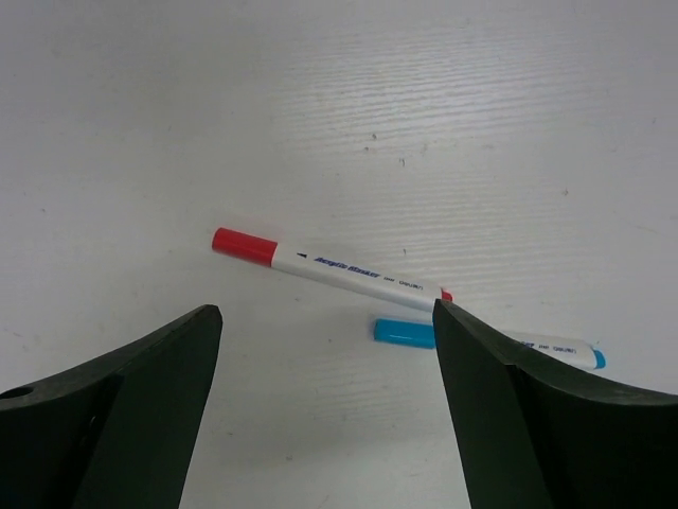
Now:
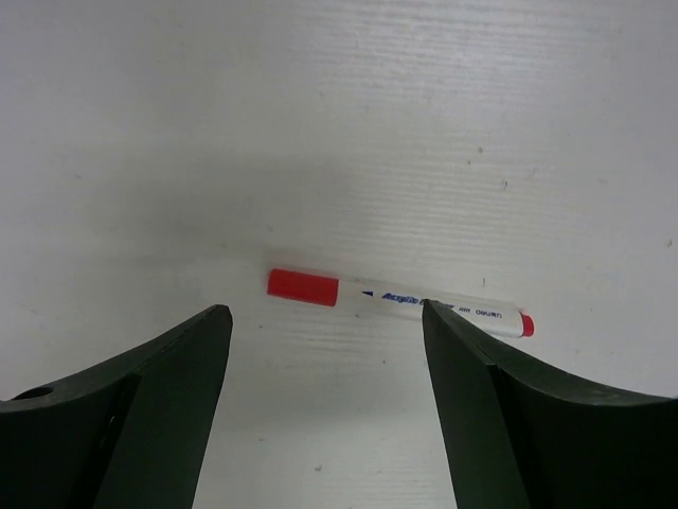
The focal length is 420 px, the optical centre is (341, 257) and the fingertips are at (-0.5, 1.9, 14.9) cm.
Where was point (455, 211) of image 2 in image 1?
[363, 184]
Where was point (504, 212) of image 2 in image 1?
[408, 184]
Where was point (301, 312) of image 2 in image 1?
[245, 272]
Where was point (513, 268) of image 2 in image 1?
[429, 234]
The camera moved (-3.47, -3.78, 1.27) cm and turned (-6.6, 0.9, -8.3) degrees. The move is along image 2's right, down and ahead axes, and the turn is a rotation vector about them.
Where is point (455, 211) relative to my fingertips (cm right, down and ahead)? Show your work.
Same point in image 1: (363, 184)
Lens distortion: small
Without the rotation = (363, 184) rotated by (6.6, -0.9, 8.3) degrees = (371, 137)
Disparity in x = 371 - 455 = -84 px
Pixels from centre = 371 - 341 = 30 px
Depth = (focal length * move right - pixels from centre * move ahead) / disparity = (420 * (-3.47) - 30 * 1.27) / (-84) = (-1457.4 - 38.1) / (-84) = -1495.5 / (-84) = 17.8 cm
Right of the camera = (x - centre x) * depth / focal length = (455 - 341) * 17.8 / 420 = 4.8 cm
Down from the camera = (y - centre y) * depth / focal length = (211 - 257) * 17.8 / 420 = -1.9 cm
Offset = (right, down, depth) - fingertips = (4.8, -1.9, 17.8) - (-0.5, 1.9, 14.9) = (5.3, -3.8, 2.9) cm
Would the fingertips close on that exact spot? no
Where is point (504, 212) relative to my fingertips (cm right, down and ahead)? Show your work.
Same point in image 1: (408, 184)
Lens distortion: small
Without the rotation = (408, 184) rotated by (6.6, -0.9, 8.3) degrees = (417, 144)
Disparity in x = 417 - 504 = -87 px
Pixels from centre = 417 - 341 = 76 px
Depth = (focal length * move right - pixels from centre * move ahead) / disparity = (420 * (-3.47) - 76 * 1.27) / (-87) = (-1457.4 - 96.52) / (-87) = -1553.92 / (-87) = 17.9 cm
Right of the camera = (x - centre x) * depth / focal length = (504 - 341) * 17.9 / 420 = 6.9 cm
Down from the camera = (y - centre y) * depth / focal length = (212 - 257) * 17.9 / 420 = -1.9 cm
Offset = (right, down, depth) - fingertips = (6.9, -1.9, 17.9) - (-0.5, 1.9, 14.9) = (7.4, -3.8, 3.0) cm
Would the fingertips close on that exact spot? no
